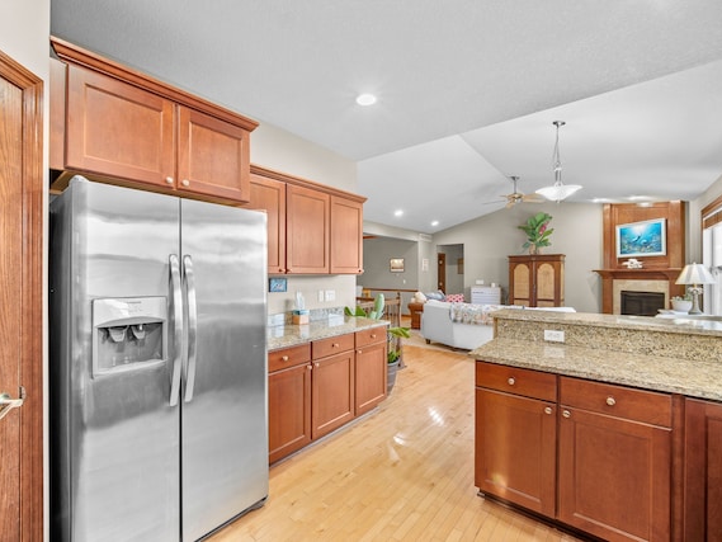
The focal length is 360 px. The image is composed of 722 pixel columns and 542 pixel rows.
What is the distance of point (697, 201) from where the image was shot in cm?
671

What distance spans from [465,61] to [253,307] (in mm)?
1871

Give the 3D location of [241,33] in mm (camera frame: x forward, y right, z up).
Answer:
(1824, -620, 1225)

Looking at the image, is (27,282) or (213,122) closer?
(27,282)

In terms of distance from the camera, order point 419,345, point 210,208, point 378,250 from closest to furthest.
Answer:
1. point 210,208
2. point 419,345
3. point 378,250

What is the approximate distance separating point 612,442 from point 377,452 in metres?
1.59

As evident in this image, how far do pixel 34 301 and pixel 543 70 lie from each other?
288 centimetres

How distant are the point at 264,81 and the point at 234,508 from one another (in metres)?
2.55

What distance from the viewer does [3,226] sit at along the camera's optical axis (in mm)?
1210

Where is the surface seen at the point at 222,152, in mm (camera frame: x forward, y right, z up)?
(2155, -851, 722)

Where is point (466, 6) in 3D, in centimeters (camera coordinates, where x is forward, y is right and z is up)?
(168, 48, 121)

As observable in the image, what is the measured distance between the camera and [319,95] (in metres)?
2.50

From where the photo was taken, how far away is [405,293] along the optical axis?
11096mm

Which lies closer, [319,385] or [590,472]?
[590,472]

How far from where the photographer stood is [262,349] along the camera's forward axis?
6.65 feet

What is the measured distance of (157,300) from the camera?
1.57 metres

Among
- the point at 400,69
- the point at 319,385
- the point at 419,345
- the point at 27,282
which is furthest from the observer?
the point at 419,345

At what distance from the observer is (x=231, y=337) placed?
1.87m

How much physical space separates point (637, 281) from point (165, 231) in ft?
30.9

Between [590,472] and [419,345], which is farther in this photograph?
[419,345]

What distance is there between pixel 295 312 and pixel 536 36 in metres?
2.54

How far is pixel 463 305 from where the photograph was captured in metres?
6.24

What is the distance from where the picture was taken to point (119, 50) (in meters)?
1.96
